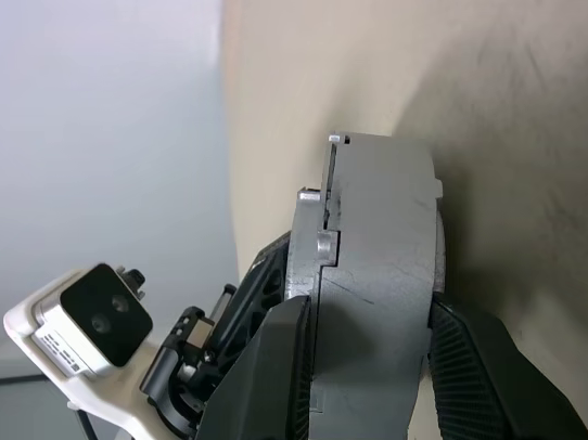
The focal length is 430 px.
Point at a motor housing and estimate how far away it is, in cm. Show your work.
Position in the image: (372, 287)
Edges: (286, 282), (431, 296)
Size in the image = sqrt((431 - 286)^2 + (296 - 282)^2) = 146 px
Actual size: about 3.1 cm
Distance from the camera = focal length * actual size / size in the image = 430 * 3.1 / 146 = 9.1 cm
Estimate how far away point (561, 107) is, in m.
0.09
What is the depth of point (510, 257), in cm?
10.7
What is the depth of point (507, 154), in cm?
10.6
